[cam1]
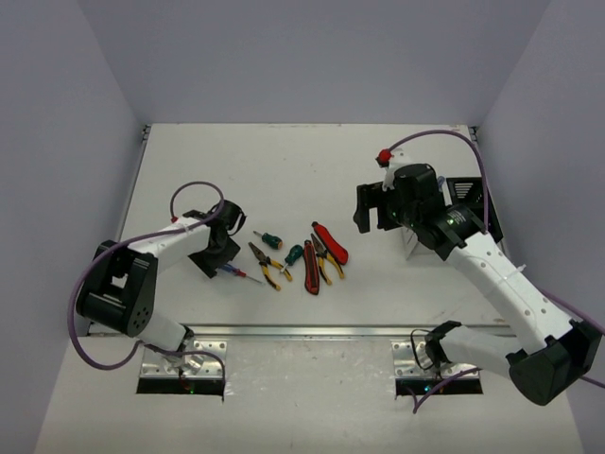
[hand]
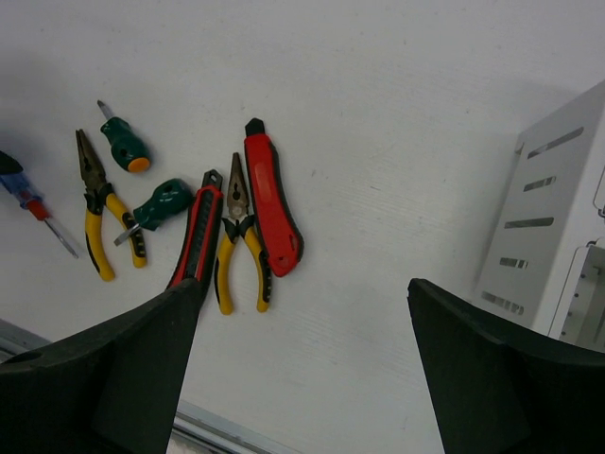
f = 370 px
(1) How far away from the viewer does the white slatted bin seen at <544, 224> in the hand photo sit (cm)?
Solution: 24.8
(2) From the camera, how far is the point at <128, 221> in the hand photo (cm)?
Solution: 38.2
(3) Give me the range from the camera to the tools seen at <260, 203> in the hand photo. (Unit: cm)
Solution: 35.8
